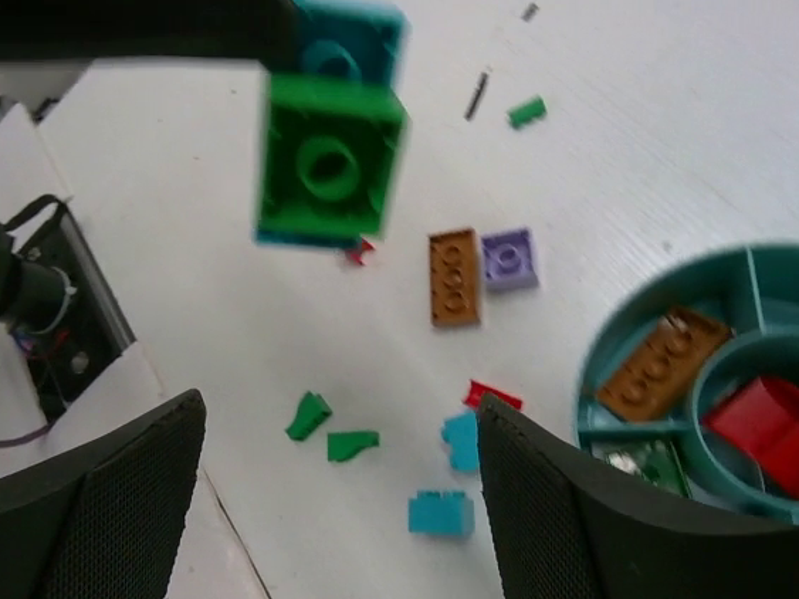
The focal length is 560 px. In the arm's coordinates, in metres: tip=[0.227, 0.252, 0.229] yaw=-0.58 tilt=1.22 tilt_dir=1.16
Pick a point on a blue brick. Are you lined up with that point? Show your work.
Blue brick: pixel (442, 514)
Going straight down, the gripper lands at: (496, 464)
Gap right in the picture ≈ -0.026 m
Gap up in the picture ≈ -0.029 m
Picture right, in the arm's axes = (cos(yaw), sin(yaw)) = (cos(-0.58), sin(-0.58)) = (0.836, -0.548)
Picture up, in the arm's axes = (-sin(yaw), cos(yaw)) = (0.548, 0.836)
Move = gap right · picture right + gap up · picture up = -0.026 · (0.836, -0.548) + (-0.029) · (0.548, 0.836) = (-0.038, -0.010) m
New position = tip + move = (0.227, 0.252) + (-0.038, -0.010) = (0.189, 0.242) m
Length of the move = √((-0.038)² + (-0.010)²) = 0.039 m
Lined up (within 0.02 m)? 0.039 ≥ 0.02, so no
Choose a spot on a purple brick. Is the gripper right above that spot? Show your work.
Purple brick: pixel (508, 254)
Going straight down, the gripper lands at: (496, 464)
Gap right in the picture ≈ 0.020 m
Gap up in the picture ≈ 0.128 m
Picture right, in the arm's axes = (cos(yaw), sin(yaw)) = (cos(-0.58), sin(-0.58)) = (0.836, -0.548)
Picture up, in the arm's axes = (-sin(yaw), cos(yaw)) = (0.548, 0.836)
Move = gap right · picture right + gap up · picture up = 0.020 · (0.836, -0.548) + 0.128 · (0.548, 0.836) = (0.087, 0.096) m
New position = tip + move = (0.227, 0.252) + (0.087, 0.096) = (0.314, 0.348) m
Length of the move = √(0.087² + 0.096²) = 0.130 m
Lined up (within 0.02 m)? 0.130 ≥ 0.02, so no
